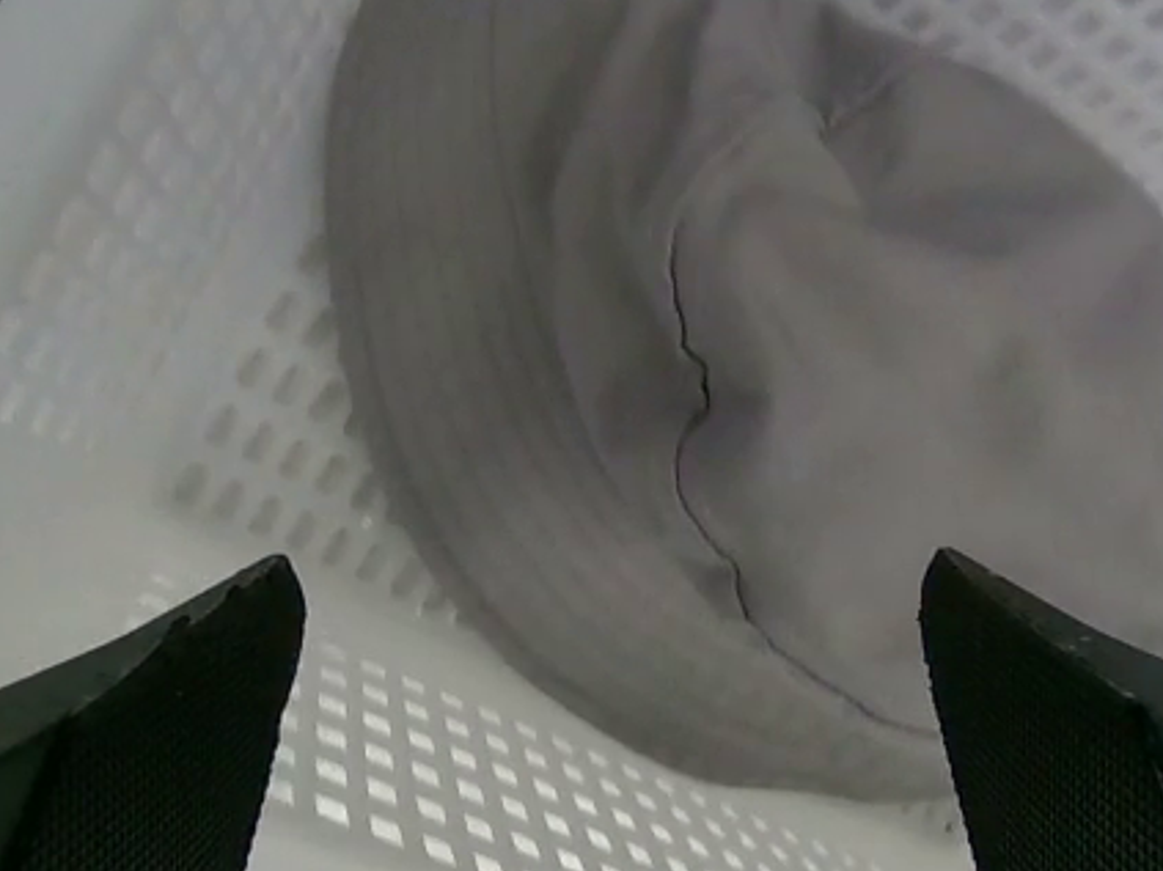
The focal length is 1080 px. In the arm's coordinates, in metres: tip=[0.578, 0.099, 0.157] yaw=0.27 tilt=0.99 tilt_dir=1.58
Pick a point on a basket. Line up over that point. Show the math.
Basket: at (75, 416)
Going straight down, the gripper lands at: (438, 547)
Error right in the picture ≈ -0.076 m
Error up in the picture ≈ 0.028 m
Picture right, in the arm's axes = (cos(yaw), sin(yaw)) = (cos(0.27), sin(0.27)) = (0.964, 0.267)
Picture up, in the arm's axes = (-sin(yaw), cos(yaw)) = (-0.267, 0.964)
Move = error right × picture right + error up × picture up = -0.076 × (0.964, 0.267) + 0.028 × (-0.267, 0.964) = (-0.081, 0.007) m
Goal = tip + move = (0.578, 0.099) + (-0.081, 0.007) = (0.497, 0.106) m
Length of the move = √((-0.081)² + 0.007²) = 0.081 m
Lined up before moving (within 0.02 m)? 0.081 ≥ 0.02, so no
